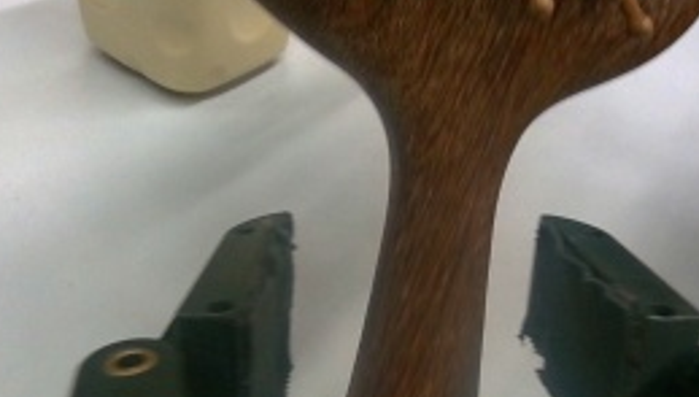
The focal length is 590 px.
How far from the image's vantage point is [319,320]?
0.662 ft

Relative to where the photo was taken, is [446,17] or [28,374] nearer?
[446,17]

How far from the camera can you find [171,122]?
27.0 cm

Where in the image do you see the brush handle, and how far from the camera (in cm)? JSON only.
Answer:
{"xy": [422, 325], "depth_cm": 7.9}

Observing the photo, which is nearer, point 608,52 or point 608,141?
point 608,52

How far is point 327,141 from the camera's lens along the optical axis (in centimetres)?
27.7

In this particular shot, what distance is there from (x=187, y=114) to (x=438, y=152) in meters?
0.215

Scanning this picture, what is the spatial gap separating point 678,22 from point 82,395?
0.308ft

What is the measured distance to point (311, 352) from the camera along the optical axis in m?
0.192

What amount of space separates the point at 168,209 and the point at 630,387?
191 mm

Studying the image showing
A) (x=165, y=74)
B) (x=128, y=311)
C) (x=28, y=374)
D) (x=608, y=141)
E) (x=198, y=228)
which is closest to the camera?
(x=28, y=374)

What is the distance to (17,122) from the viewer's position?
256 mm

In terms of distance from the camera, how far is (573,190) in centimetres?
27.9

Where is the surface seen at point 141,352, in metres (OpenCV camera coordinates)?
(-0.026, 0.019, 0.072)

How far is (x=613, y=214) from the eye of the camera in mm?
270

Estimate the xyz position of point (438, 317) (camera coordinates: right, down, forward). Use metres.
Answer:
(0.012, 0.016, 0.079)

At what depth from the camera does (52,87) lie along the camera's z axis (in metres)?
0.277
